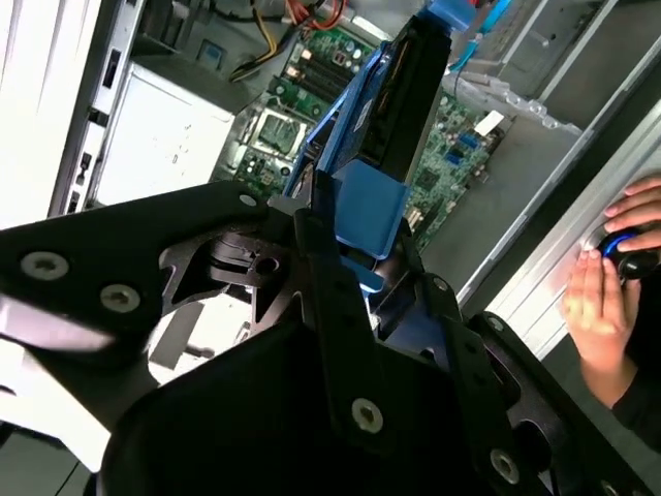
The additional distance from the camera to point (x=575, y=195), beyond point (x=421, y=40), is 15.0 cm.
The additional distance from the camera to point (x=629, y=163), beyond point (x=382, y=346), is 39.3 cm.
The additional distance from the camera to point (x=370, y=45), beyond point (x=127, y=197), is 8.6 cm.
The depth of point (x=556, y=160) is 31.9 cm.
The distance separating point (x=370, y=45) and point (x=556, y=160) is roughly 21.5 cm.
